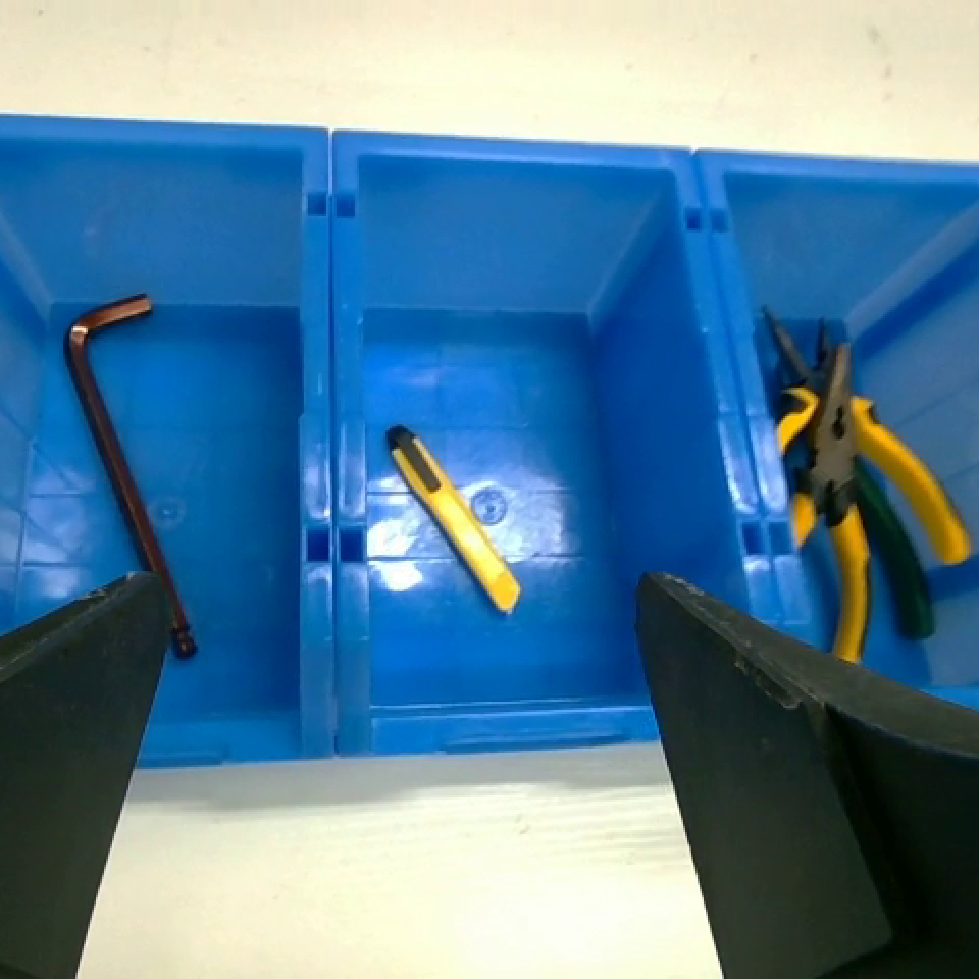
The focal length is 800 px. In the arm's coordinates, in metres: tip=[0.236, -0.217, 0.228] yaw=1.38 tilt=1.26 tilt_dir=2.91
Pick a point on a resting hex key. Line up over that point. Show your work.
Resting hex key: pixel (133, 306)
Going straight down, the gripper lands at: (362, 682)
Error right in the image: about -0.112 m
Error up in the image: about 0.188 m
Image right, in the arm's axes = (cos(yaw), sin(yaw)) = (cos(1.38), sin(1.38)) = (0.190, 0.982)
Image up, in the arm's axes = (-sin(yaw), cos(yaw)) = (-0.982, 0.190)
Move = error right * image right + error up * image up = -0.112 * (0.190, 0.982) + 0.188 * (-0.982, 0.190) = (-0.206, -0.074) m
Goal = tip + move = (0.236, -0.217) + (-0.206, -0.074) = (0.030, -0.291) m
Distance to move = sqrt((-0.206)^2 + (-0.074)^2) = 0.219 m
Lined up before the move (within 0.02 m)? 0.219 >= 0.02, so no
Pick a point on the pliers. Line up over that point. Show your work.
Pliers: pixel (837, 490)
Going straight down, the gripper lands at: (362, 682)
Error right in the image: about 0.225 m
Error up in the image: about 0.100 m
Image right, in the arm's axes = (cos(yaw), sin(yaw)) = (cos(1.38), sin(1.38)) = (0.190, 0.982)
Image up, in the arm's axes = (-sin(yaw), cos(yaw)) = (-0.982, 0.190)
Move = error right * image right + error up * image up = 0.225 * (0.190, 0.982) + 0.100 * (-0.982, 0.190) = (-0.055, 0.240) m
Goal = tip + move = (0.236, -0.217) + (-0.055, 0.240) = (0.181, 0.023) m
Distance to move = sqrt((-0.055)^2 + 0.240^2) = 0.246 m
Lined up before the move (within 0.02 m)? 0.246 >= 0.02, so no
